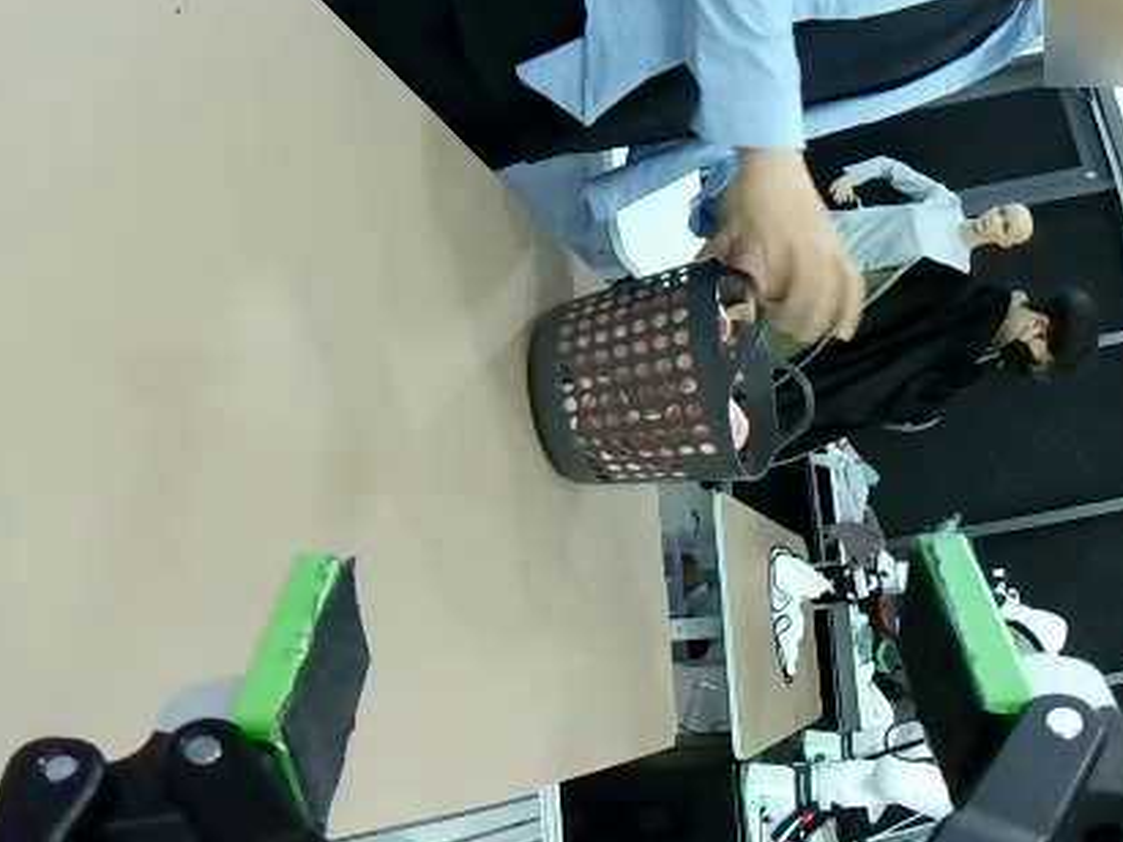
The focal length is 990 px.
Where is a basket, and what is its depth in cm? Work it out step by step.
Position in the image: (643, 364)
Edge pixels: (667, 272), (672, 477)
Apparent size = √((672 − 667)² + (477 − 272)²) = 205 px
Physical size ≈ 20.4 cm
Depth = focal length × physical size ÷ apparent size = 990 × 20.4 ÷ 205 = 98.5 cm
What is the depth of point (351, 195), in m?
0.715
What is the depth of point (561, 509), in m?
0.996
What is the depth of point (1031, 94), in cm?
549.9
